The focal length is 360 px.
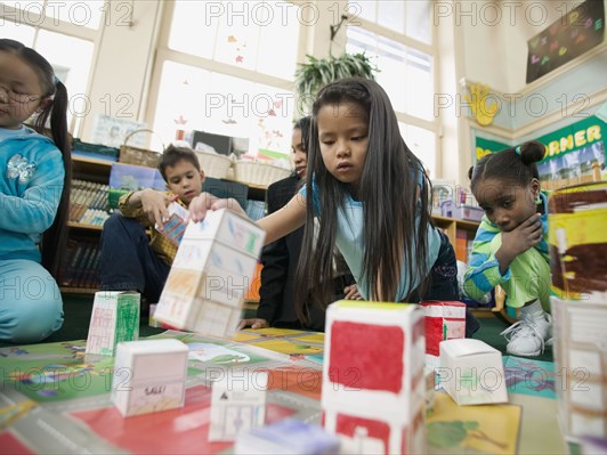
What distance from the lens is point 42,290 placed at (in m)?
0.93

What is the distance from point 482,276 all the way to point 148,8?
2.46 m

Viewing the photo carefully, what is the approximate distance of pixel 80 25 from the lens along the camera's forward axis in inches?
86.5

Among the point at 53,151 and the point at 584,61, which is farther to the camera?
the point at 584,61

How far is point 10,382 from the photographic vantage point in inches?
22.6

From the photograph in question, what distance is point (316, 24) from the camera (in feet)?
9.19

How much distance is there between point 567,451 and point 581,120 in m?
3.04

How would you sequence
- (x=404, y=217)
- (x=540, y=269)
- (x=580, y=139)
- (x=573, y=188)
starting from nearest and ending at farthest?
(x=573, y=188), (x=404, y=217), (x=540, y=269), (x=580, y=139)

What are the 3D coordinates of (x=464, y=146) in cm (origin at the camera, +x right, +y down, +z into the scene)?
(141, -71, 308)

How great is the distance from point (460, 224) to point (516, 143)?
1.37 m

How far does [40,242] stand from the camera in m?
1.10

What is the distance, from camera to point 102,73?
2.13 m

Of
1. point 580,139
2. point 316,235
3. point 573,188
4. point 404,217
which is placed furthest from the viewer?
point 580,139

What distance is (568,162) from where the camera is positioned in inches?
105

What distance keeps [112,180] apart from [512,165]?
1.74 meters

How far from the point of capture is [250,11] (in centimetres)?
271

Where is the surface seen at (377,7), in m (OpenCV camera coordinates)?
(0.67, -2.00, 3.23)

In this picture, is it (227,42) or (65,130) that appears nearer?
(65,130)

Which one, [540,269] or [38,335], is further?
[540,269]

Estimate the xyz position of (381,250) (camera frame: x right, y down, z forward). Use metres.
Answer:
(0.17, 0.05, 0.79)

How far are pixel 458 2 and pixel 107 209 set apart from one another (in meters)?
3.63

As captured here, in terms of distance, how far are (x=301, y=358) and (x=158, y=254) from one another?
0.79m

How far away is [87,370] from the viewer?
0.68 meters
